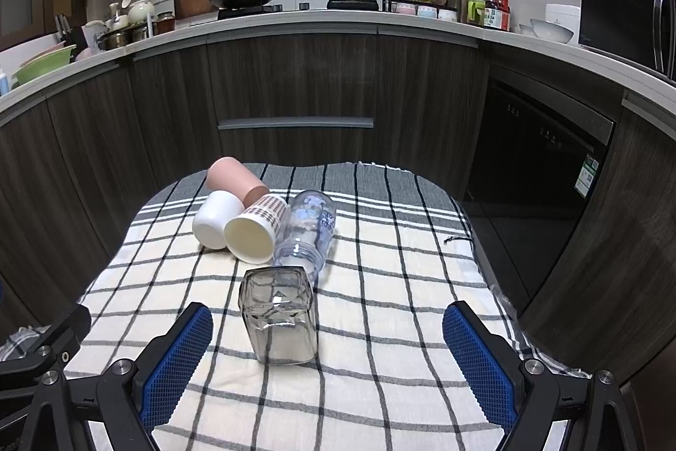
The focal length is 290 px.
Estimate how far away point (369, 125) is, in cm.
102.1
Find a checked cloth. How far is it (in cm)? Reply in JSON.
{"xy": [380, 425], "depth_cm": 21.2}
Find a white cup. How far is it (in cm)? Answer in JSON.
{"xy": [220, 207], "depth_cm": 39.2}
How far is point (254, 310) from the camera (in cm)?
22.5
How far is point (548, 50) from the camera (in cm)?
45.1
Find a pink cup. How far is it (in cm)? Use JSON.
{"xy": [228, 175], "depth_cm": 45.7}
